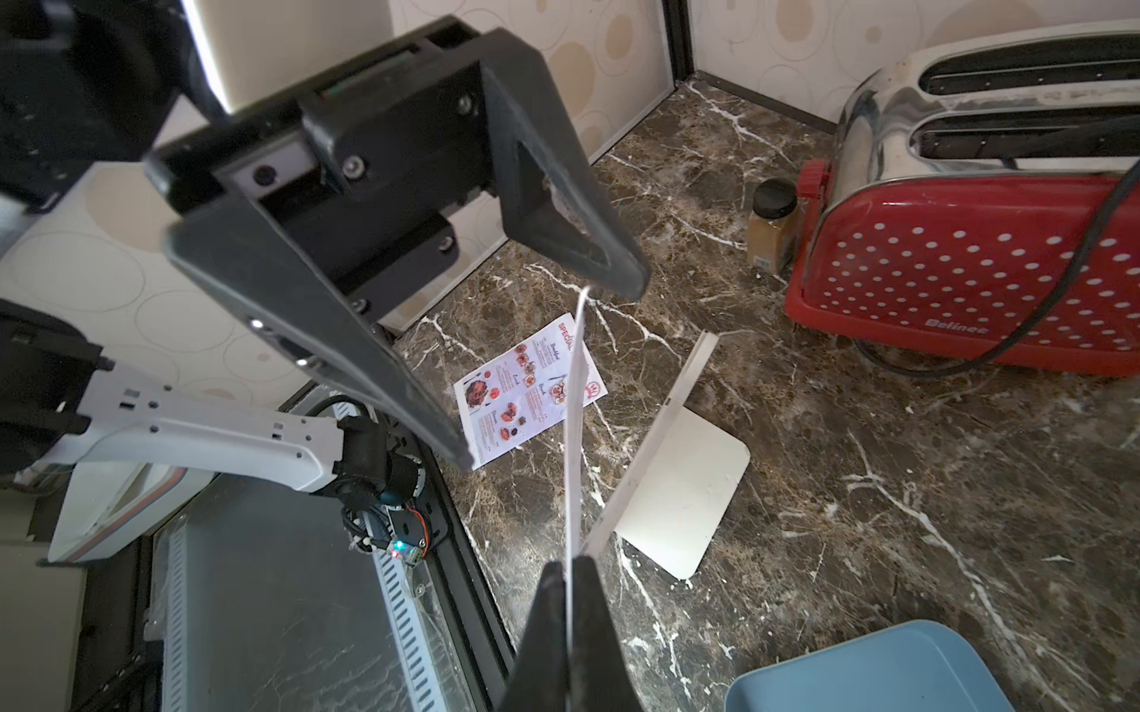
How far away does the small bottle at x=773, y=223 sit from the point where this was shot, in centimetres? 43.2 cm
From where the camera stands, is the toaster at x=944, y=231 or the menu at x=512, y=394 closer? the toaster
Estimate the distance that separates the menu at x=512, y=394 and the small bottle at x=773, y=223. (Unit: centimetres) 38.0 cm
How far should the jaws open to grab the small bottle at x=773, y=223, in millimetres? 53 mm
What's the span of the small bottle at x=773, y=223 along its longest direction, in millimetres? 101 mm
